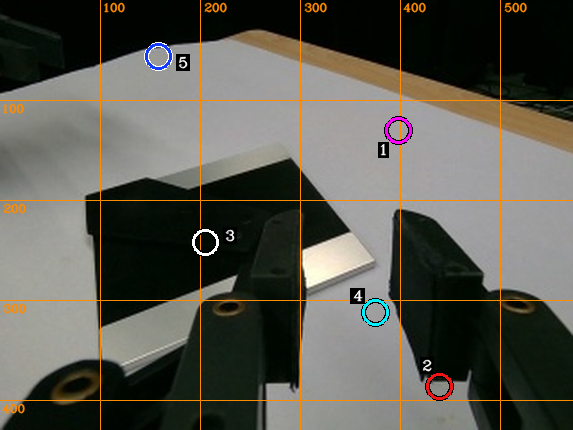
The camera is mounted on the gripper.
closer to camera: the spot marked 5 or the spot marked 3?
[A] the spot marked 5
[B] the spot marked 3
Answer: B
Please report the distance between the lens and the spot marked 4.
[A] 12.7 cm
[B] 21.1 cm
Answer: B
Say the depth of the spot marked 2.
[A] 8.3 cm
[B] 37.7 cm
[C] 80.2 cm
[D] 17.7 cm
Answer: D
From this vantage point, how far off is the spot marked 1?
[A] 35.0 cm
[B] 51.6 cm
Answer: A
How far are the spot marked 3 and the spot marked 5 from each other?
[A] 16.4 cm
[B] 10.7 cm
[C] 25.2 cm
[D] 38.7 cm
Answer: D
